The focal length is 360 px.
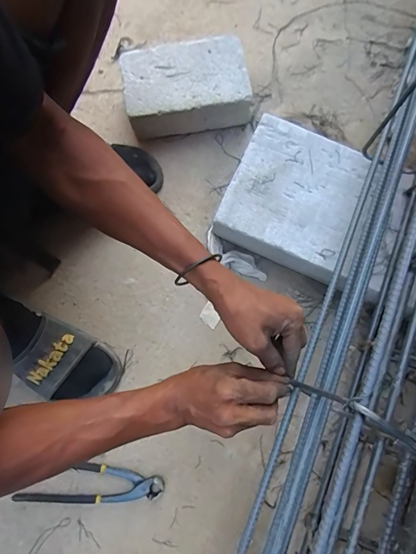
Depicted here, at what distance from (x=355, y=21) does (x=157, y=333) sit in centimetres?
67.0

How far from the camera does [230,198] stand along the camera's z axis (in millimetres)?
527

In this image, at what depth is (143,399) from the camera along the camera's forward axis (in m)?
0.386

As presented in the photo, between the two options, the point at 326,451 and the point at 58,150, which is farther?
the point at 326,451

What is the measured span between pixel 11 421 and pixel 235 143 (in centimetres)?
51.9

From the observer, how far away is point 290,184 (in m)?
0.530

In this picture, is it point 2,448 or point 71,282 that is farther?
point 71,282

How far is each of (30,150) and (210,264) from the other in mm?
203

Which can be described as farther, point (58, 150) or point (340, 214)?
point (340, 214)

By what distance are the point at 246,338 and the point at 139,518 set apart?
1.151 feet

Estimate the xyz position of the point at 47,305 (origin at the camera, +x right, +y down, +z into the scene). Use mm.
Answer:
(-255, 46, 573)

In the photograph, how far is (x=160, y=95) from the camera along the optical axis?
56.1cm

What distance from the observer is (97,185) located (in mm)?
354

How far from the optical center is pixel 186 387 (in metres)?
0.379

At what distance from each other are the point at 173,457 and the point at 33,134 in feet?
1.513

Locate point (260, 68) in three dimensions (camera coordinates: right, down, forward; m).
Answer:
(0.096, -0.379, 0.645)

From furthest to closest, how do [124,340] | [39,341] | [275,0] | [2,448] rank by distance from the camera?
[275,0] → [124,340] → [39,341] → [2,448]

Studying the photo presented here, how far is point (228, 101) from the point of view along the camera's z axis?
55.7 centimetres

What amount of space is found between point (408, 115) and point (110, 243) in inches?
17.61

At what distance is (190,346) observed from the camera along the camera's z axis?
565 mm

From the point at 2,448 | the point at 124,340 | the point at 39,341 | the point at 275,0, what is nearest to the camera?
the point at 2,448

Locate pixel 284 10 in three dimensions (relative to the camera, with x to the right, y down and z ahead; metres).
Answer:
(0.143, -0.499, 0.660)

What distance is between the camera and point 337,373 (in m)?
0.417
